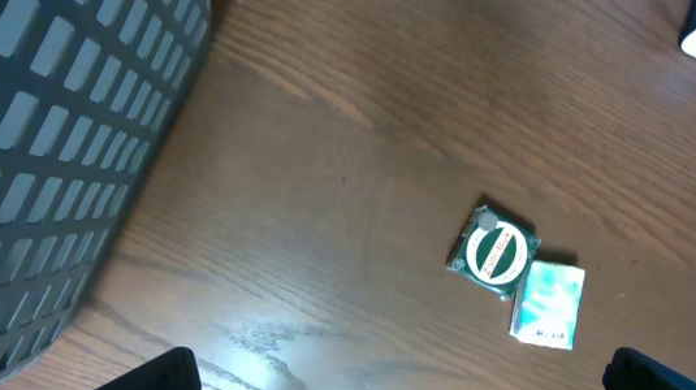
To get the grey slatted basket at (93, 53) more centred, should the arm rotate the camera a bit left? Format: JSON
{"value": "yes"}
If the photo were mistakenly rotated 180 degrees and then flipped top-to-bottom, which side of centre would the green packet at (544, 319) be on, left or right? Format: JSON
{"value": "left"}
